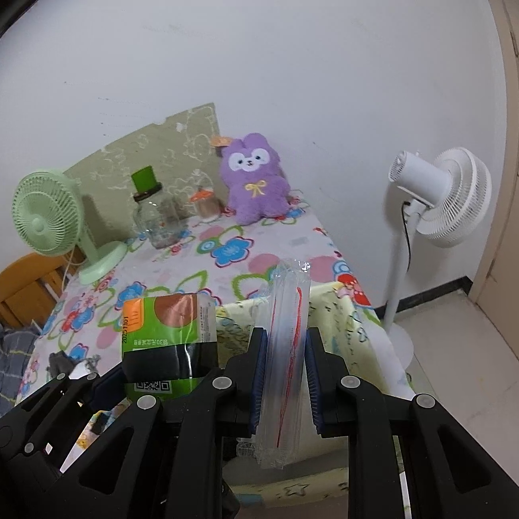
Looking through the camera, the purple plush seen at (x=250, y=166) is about 48.7 cm away.
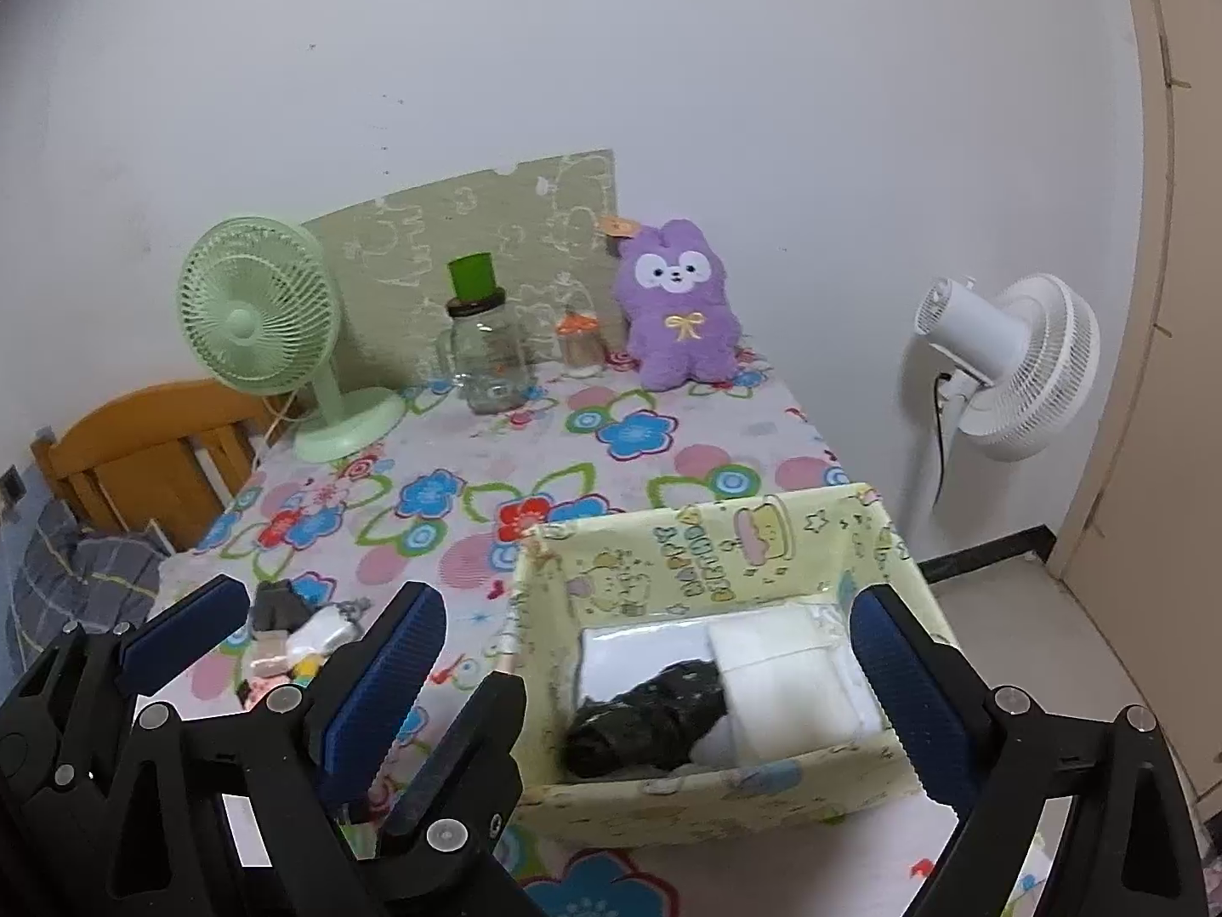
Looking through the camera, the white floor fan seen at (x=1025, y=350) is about 57.0 cm away.
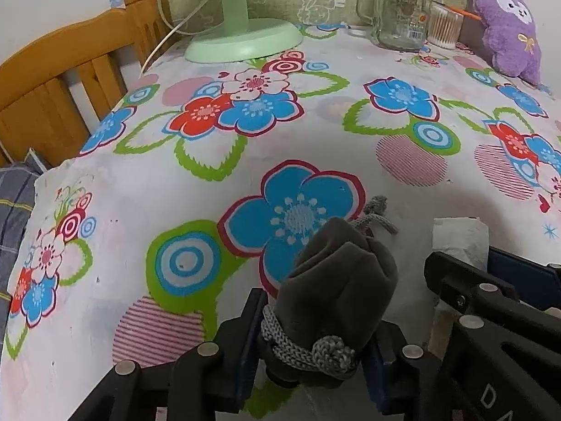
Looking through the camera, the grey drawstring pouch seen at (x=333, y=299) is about 7.8 cm away.
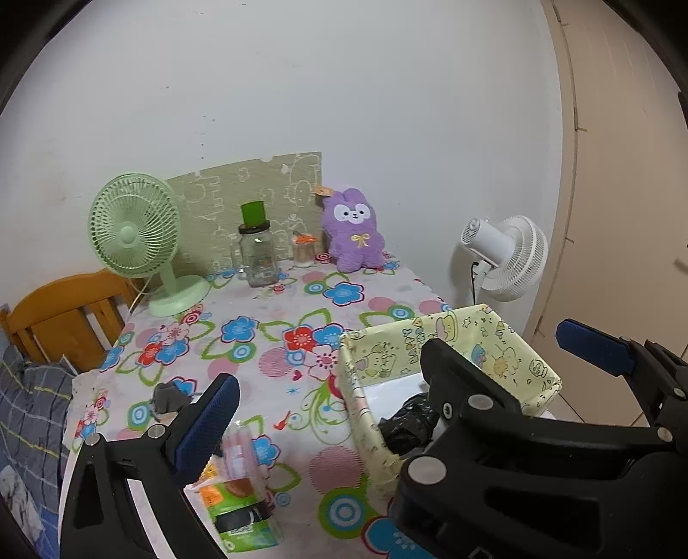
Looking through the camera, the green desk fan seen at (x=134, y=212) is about 33.8 cm away.
